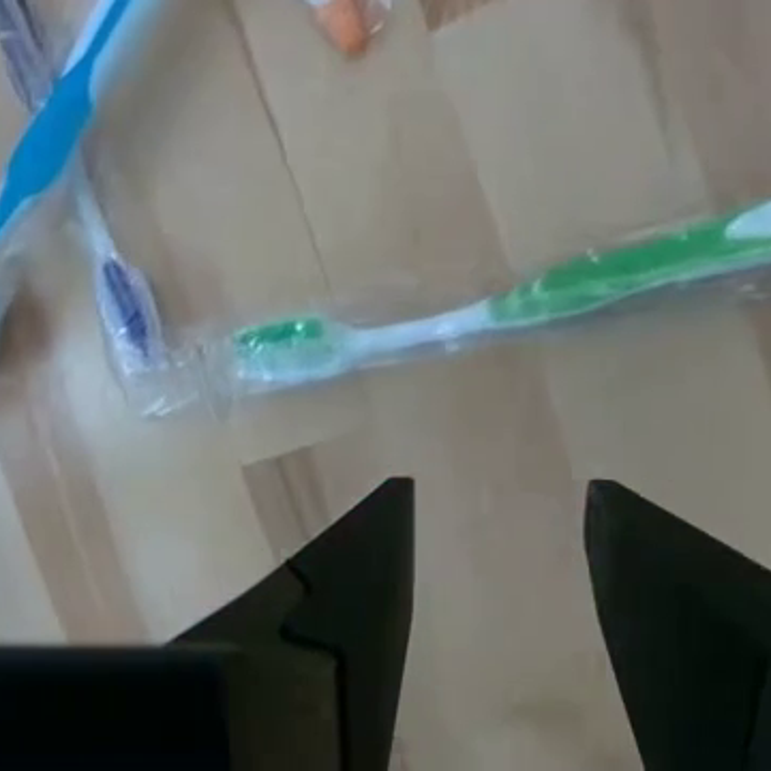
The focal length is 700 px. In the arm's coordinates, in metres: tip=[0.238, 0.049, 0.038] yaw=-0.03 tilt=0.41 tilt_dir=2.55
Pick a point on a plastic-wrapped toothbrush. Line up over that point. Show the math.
Plastic-wrapped toothbrush: pixel (131, 328)
Going straight down, the gripper lands at: (561, 439)
Error right in the picture ≈ -0.114 m
Error up in the picture ≈ 0.024 m
Picture right, in the arm's axes = (cos(yaw), sin(yaw)) = (cos(-0.03), sin(-0.03)) = (1.000, -0.030)
Picture up, in the arm's axes = (-sin(yaw), cos(yaw)) = (0.030, 1.000)
Move = error right × picture right + error up × picture up = -0.114 × (1.000, -0.030) + 0.024 × (0.030, 1.000) = (-0.113, 0.027) m
Target = tip + move = (0.238, 0.049) + (-0.113, 0.027) = (0.125, 0.076) m
Distance to move = √((-0.113)² + 0.027²) = 0.116 m
Lined up before moving (within 0.02 m)? 0.116 ≥ 0.02, so no
